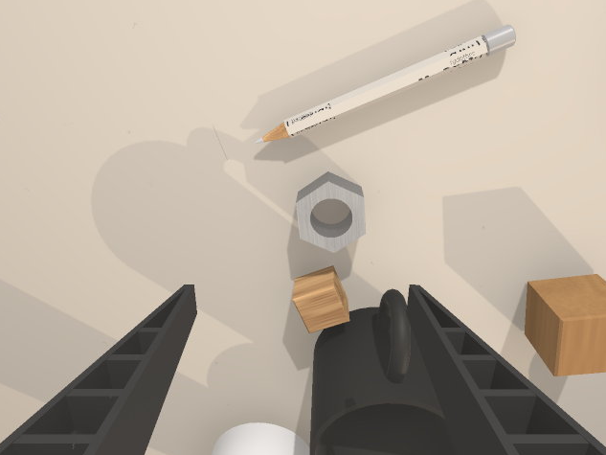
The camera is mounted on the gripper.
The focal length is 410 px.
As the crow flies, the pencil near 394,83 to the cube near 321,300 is thirteen centimetres.
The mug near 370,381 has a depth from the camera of twenty-two centimetres.
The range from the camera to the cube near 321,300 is twenty-five centimetres.
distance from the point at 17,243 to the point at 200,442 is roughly twenty-one centimetres
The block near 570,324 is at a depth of twenty-three centimetres.
